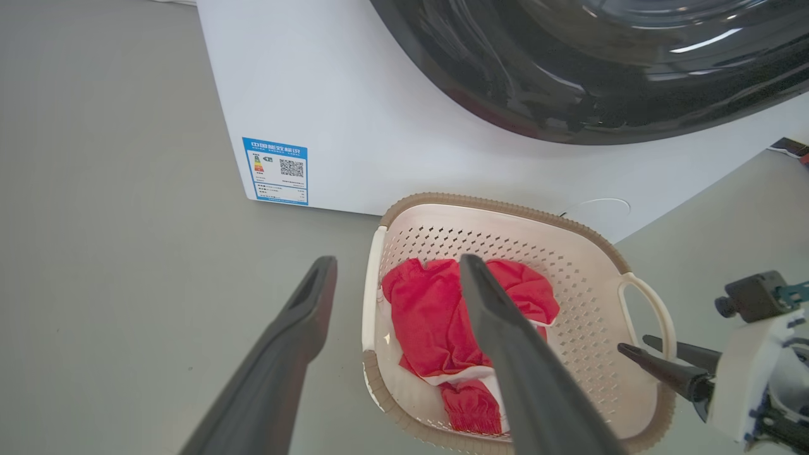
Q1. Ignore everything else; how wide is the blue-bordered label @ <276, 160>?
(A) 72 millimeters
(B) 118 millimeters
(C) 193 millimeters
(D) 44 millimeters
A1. A

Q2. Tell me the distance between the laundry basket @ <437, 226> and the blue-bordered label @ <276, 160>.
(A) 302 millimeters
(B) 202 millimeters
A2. B

